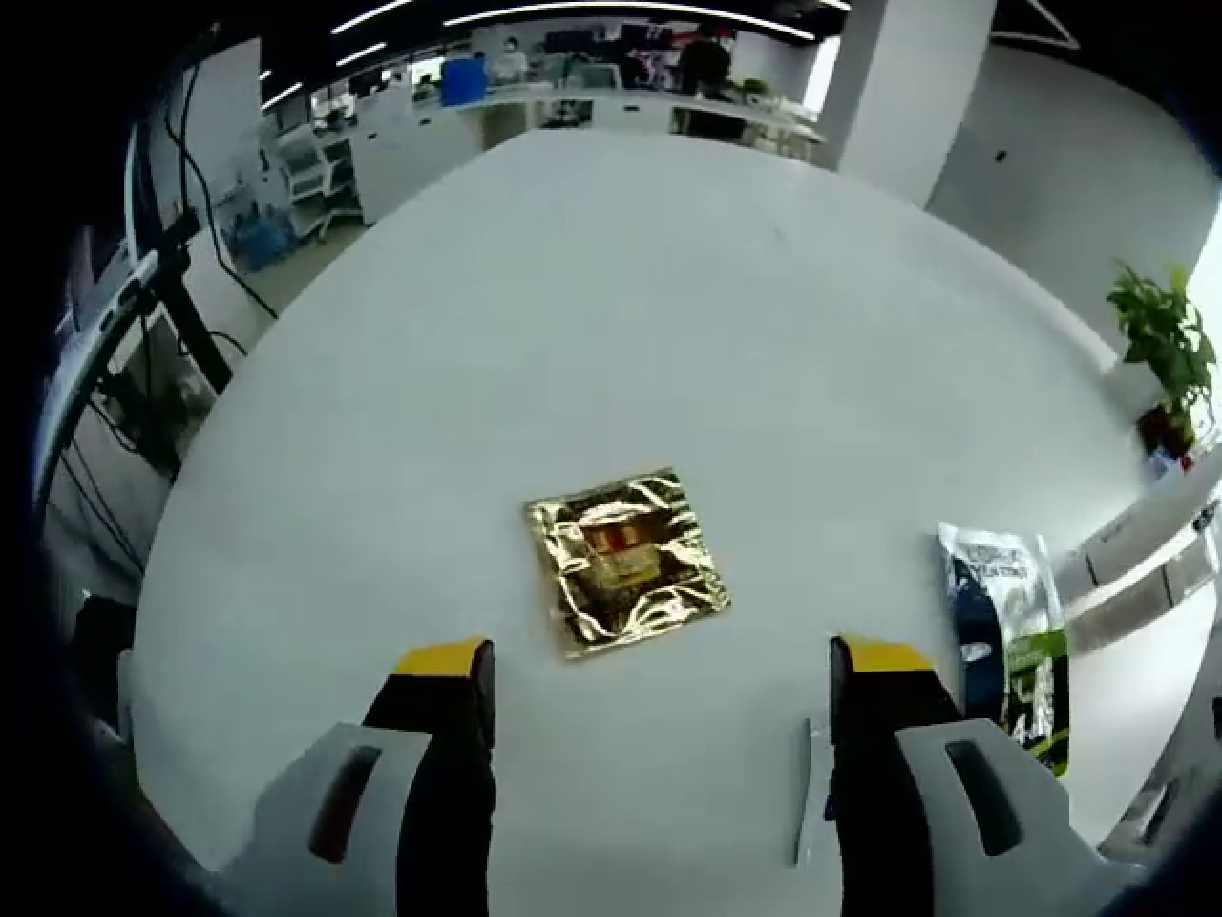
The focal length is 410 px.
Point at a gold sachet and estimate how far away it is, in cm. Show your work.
Pixel: (631, 564)
Edge pixels: (552, 580), (702, 539)
Size in the image = √((702 - 552)² + (580 - 539)²) = 156 px
Physical size ≈ 5.8 cm
Depth = focal length · physical size / size in the image = 410 · 5.8 / 156 = 15.2 cm
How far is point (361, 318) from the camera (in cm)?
21.3
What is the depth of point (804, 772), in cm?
10.6
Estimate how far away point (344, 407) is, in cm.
17.0
